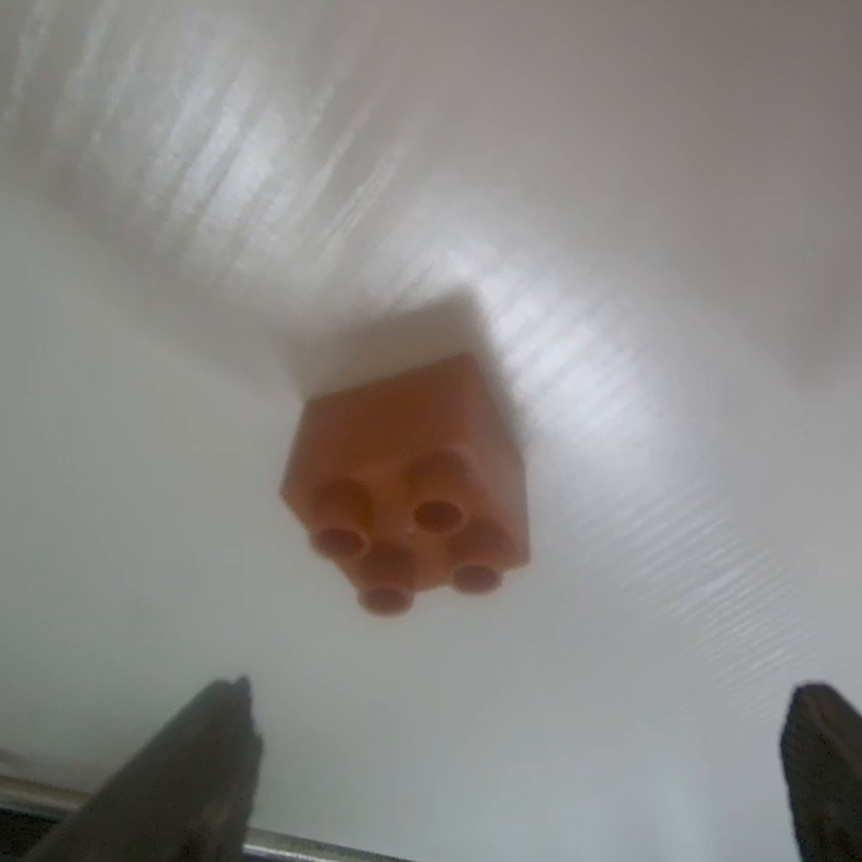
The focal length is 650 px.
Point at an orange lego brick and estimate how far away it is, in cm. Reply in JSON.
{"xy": [403, 475], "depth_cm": 9.9}
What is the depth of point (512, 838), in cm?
25.1
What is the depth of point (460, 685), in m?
0.177
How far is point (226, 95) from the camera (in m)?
0.081
